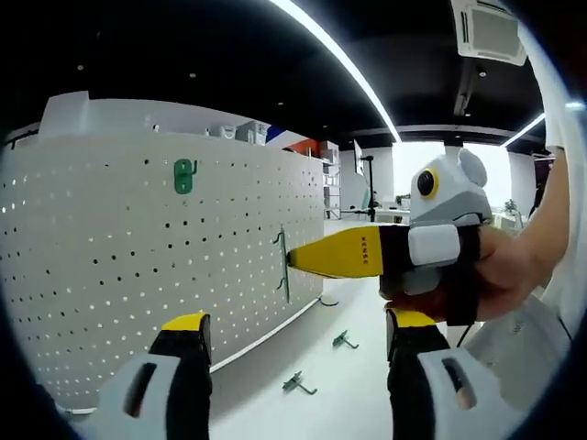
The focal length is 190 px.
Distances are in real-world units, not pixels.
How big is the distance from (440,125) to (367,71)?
2.870m

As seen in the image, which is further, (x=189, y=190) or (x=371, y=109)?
(x=371, y=109)

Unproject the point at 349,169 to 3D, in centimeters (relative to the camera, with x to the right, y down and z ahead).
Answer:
(144.0, -147.8, 497.5)

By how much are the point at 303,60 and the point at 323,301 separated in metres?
2.791

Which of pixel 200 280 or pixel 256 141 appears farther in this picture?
pixel 256 141

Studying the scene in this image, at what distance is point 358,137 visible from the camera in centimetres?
491.0

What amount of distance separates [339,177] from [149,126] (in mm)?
4462

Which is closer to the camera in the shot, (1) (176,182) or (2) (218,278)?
(1) (176,182)

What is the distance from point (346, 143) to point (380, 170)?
1215mm

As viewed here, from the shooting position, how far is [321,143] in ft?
14.930

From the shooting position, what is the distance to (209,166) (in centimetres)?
23.8

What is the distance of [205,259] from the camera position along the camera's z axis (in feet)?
0.801

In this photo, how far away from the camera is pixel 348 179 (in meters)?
5.002

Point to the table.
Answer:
(349, 395)

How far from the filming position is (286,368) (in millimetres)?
265

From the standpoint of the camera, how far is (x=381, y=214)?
341.3 centimetres

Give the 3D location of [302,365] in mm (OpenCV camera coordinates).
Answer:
(10, 247, 274)

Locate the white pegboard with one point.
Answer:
(110,276)

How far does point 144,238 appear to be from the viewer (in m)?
0.174
